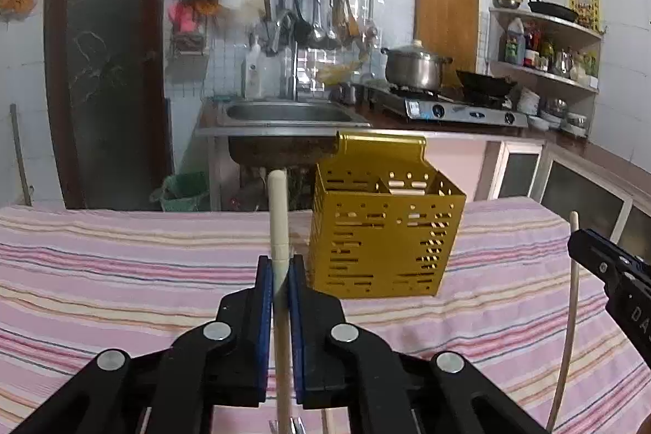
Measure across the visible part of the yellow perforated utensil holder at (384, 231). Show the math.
True span ≈ 18.4 cm
Edges: (379, 298), (395, 134)
Span in the image = √((395 − 379)² + (298 − 134)²) = 165 px
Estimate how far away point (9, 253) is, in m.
0.348
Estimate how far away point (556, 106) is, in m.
1.474
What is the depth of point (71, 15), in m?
1.247
